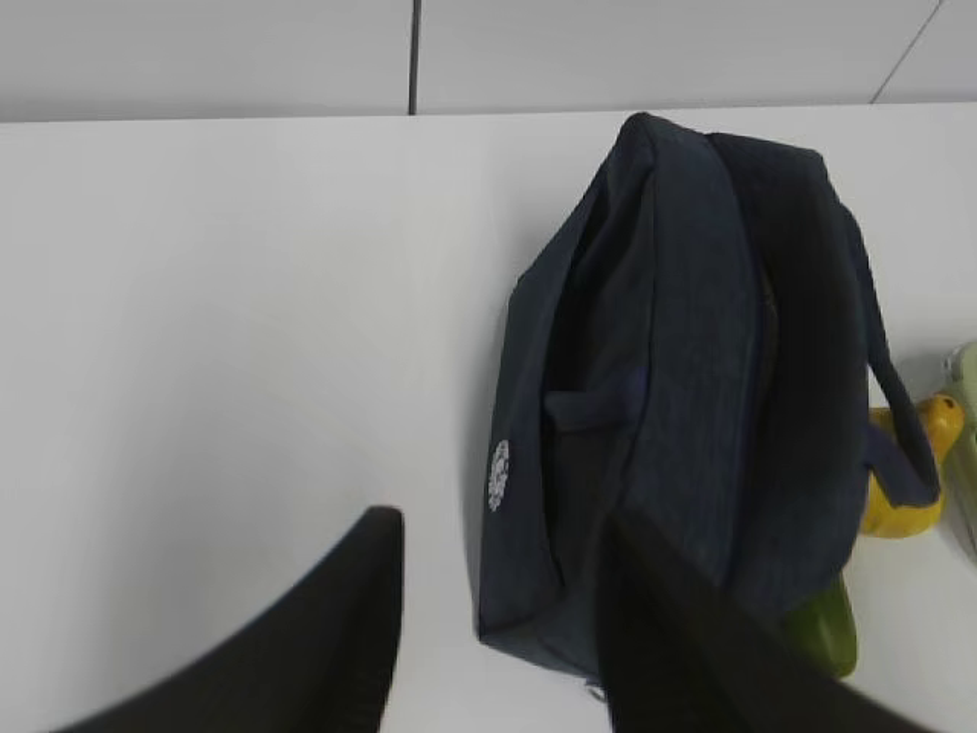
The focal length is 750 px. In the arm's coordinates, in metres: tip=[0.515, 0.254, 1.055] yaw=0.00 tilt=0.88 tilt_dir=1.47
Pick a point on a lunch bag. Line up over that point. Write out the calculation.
Lunch bag: at (672, 382)
Going straight down, the gripper lands at: (425, 695)
Offset right in the image ≈ 0.069 m
Offset up in the image ≈ 0.081 m
Image right, in the arm's axes = (cos(yaw), sin(yaw)) = (cos(0.00), sin(0.00)) = (1.000, 0.000)
Image up, in the arm's axes = (-sin(yaw), cos(yaw)) = (0.000, 1.000)
Move = offset right · image right + offset up · image up = 0.069 · (1.000, 0.000) + 0.081 · (0.000, 1.000) = (0.069, 0.081) m
Goal = tip + move = (0.515, 0.254) + (0.069, 0.081) = (0.584, 0.335) m
Length of the move = √(0.069² + 0.081²) = 0.106 m
Lined up to begin with (within 0.02 m)? 0.106 ≥ 0.02, so no
